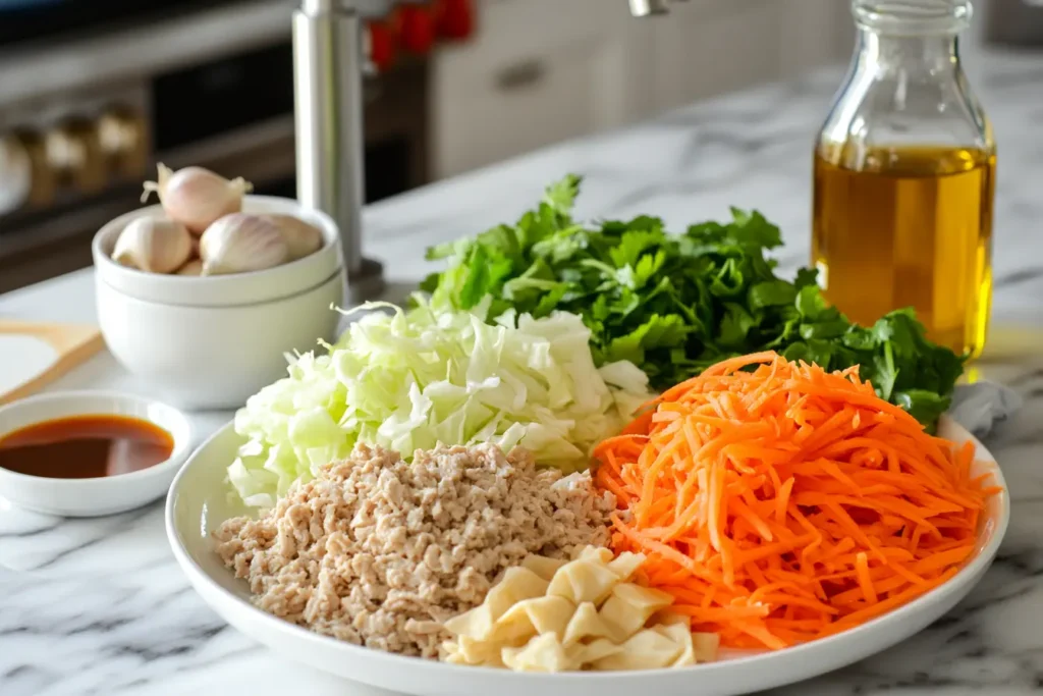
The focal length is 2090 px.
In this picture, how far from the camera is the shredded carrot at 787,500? ~74.2 cm
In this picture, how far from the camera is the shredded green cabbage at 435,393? ~81.7 cm
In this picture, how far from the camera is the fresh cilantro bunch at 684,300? ~89.3 cm
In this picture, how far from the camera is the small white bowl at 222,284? ~87.4 cm
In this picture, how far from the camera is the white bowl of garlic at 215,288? ~87.5 cm
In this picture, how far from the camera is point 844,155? ~91.2 cm
